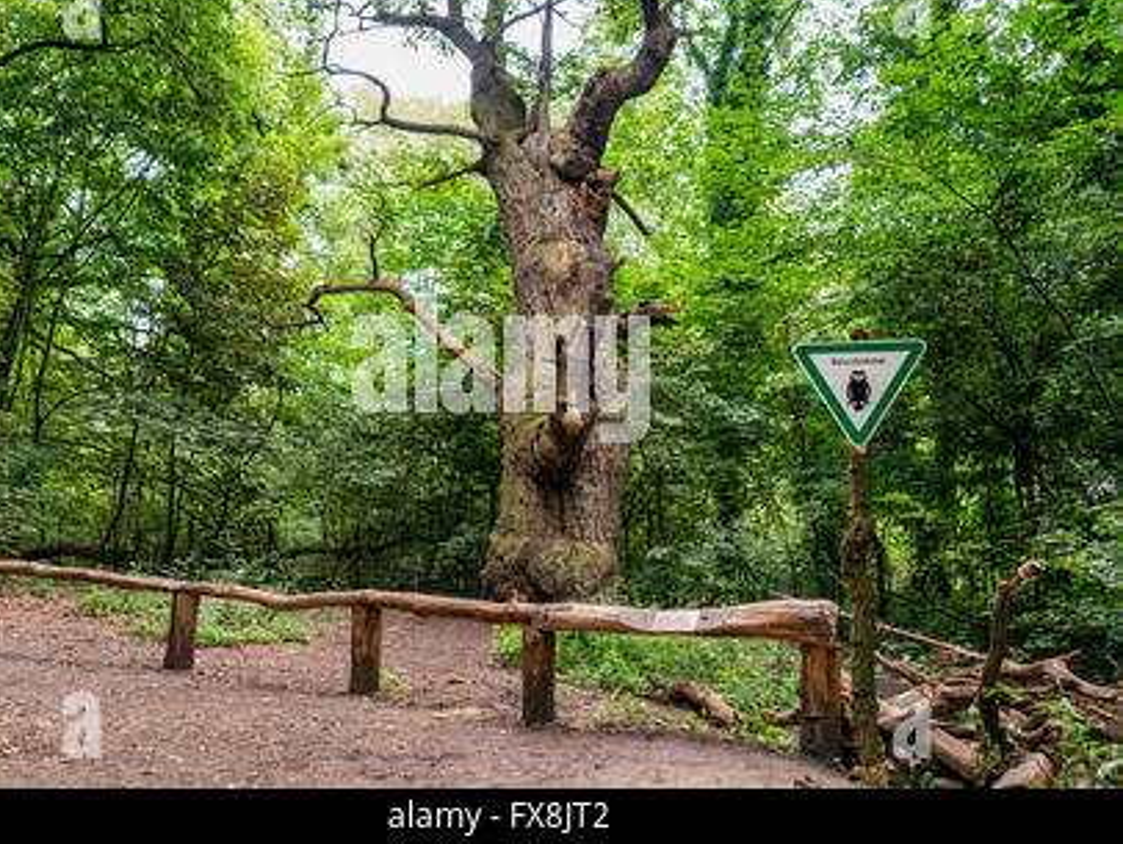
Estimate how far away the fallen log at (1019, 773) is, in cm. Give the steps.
Edges: (992, 783), (1051, 781)
Real size ≈ 26.7 cm
Apparent size = sqrt((1051 - 992)^2 + (783 - 781)^2) = 59 px
Focal length ≈ 670 px
Depth = focal length * real size / apparent size = 670 * 26.7 / 59 = 303.2 cm
